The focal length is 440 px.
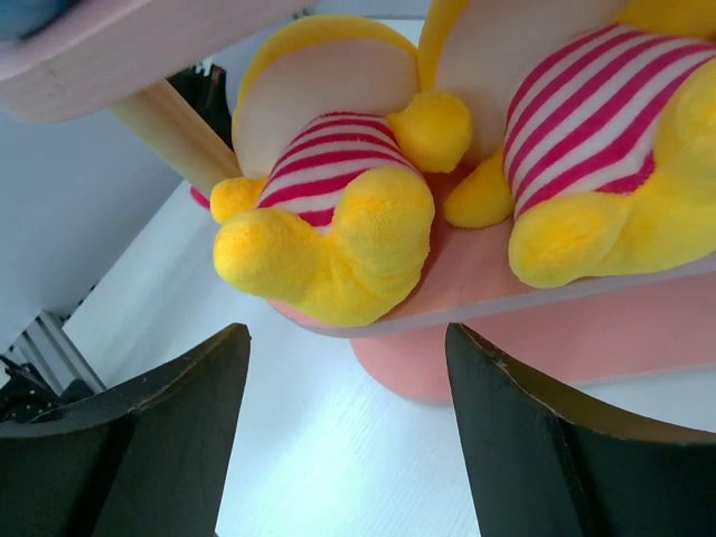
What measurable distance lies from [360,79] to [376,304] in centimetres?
10.8

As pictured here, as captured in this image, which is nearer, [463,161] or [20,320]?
[463,161]

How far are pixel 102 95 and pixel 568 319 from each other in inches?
13.70

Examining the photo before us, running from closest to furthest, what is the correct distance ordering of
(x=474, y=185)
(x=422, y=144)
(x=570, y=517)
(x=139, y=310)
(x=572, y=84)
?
(x=570, y=517) < (x=572, y=84) < (x=422, y=144) < (x=474, y=185) < (x=139, y=310)

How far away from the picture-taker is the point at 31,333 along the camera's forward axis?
0.70 metres

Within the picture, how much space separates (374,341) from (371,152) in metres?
0.25

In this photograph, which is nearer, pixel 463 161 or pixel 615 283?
pixel 615 283

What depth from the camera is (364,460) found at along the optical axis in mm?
384

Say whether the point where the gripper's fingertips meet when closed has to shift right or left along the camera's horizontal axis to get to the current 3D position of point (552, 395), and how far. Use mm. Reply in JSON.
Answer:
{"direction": "right", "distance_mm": 42}

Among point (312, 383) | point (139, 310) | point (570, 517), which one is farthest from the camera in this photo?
point (139, 310)

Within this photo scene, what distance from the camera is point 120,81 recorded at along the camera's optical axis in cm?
10.5

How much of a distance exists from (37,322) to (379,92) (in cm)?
75.2

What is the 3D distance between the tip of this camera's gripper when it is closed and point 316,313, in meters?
0.06

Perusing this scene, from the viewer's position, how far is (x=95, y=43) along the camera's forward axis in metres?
0.10

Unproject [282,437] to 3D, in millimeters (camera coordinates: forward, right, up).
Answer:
(428, -74, -162)

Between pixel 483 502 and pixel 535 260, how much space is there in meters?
0.08

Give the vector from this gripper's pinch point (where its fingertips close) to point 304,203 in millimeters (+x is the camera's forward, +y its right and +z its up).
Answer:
(31, -18, 49)

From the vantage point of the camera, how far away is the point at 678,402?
310 millimetres

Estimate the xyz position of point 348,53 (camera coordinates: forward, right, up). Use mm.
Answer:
(210, -5, 106)

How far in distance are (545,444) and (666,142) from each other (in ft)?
0.35

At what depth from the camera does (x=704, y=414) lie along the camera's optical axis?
30.1 centimetres

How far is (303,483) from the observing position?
396mm

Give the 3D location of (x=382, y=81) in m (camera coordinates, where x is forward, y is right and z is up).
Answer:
(0.211, 0.012, 0.093)

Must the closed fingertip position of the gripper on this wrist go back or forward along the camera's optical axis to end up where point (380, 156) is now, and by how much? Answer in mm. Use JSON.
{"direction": "forward", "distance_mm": 31}

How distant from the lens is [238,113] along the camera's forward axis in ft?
0.76

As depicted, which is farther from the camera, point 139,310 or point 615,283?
point 139,310

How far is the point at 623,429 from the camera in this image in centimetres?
6.5
